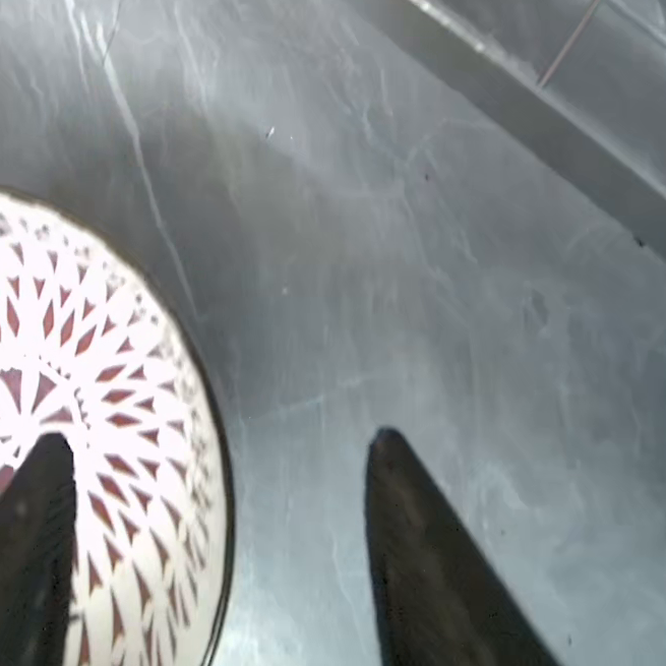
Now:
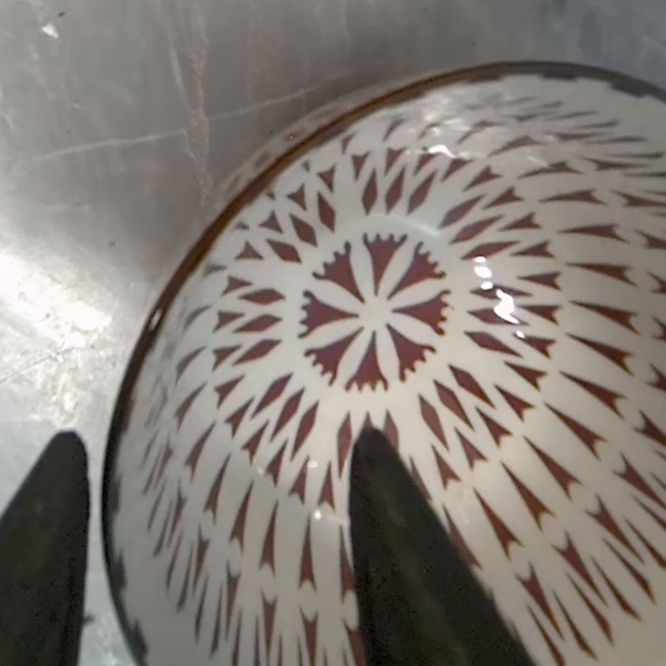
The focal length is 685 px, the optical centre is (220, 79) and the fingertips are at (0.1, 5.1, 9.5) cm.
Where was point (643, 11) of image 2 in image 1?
[629, 315]
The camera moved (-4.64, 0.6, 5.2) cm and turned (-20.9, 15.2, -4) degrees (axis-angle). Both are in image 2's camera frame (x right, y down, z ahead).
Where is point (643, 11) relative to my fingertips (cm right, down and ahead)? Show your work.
In image 1: (629, 315)
Lens distortion: small
Corrected for the turn = (629, 315) rotated by (20.9, -15.2, 4) degrees = (390, 63)
Shift in x = 390 − 643 = -253 px
Pixels from centre = 390 − 220 = 170 px
Depth = (focal length × move right − pixels from centre × move ahead) / shift = (685 × (-4.64) − 170 × 5.2) / (-253) = (-3178.4 − 884) / (-253) = -4062.4 / (-253) = 16.1 cm
Right of the camera = (x − centre x) × depth / focal length = (643 − 220) × 16.1 / 685 = 9.9 cm
Down from the camera = (y − centre y) × depth / focal length = (11 − 79) × 16.1 / 685 = -1.6 cm
Offset = (right, down, depth) − fingertips = (9.9, -1.6, 16.1) − (0.1, 5.1, 9.5) = (9.8, -6.7, 6.6) cm
Between the fingers? no
